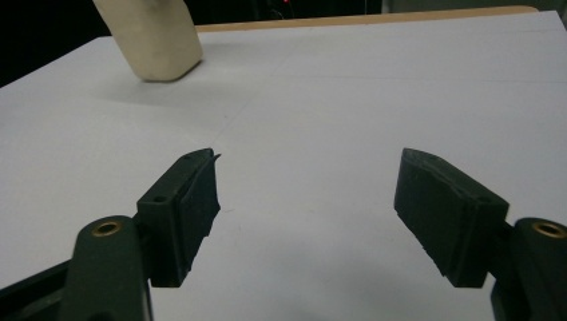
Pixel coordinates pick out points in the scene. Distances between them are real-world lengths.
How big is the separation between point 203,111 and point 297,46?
0.545 ft

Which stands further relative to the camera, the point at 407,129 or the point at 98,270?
the point at 407,129

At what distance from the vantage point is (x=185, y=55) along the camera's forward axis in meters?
0.375

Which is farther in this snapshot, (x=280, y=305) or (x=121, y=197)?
(x=121, y=197)

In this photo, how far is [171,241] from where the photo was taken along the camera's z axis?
71 millimetres

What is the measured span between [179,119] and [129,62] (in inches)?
5.73

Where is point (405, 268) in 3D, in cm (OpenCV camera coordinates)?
(6.3, 5.5, 14.8)

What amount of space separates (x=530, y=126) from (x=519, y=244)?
0.192 m

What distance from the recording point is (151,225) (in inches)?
2.75

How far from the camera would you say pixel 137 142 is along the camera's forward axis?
0.944 ft

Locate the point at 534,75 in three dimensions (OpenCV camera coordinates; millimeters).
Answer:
(212, -71, 243)

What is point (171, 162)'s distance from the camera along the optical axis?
0.252m

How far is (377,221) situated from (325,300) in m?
0.055

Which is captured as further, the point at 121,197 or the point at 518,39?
the point at 518,39

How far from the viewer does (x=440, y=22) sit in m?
0.356

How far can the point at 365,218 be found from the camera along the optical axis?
174mm

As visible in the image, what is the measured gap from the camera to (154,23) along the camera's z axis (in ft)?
1.082

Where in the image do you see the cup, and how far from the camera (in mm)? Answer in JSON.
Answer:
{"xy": [150, 40], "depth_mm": 338}
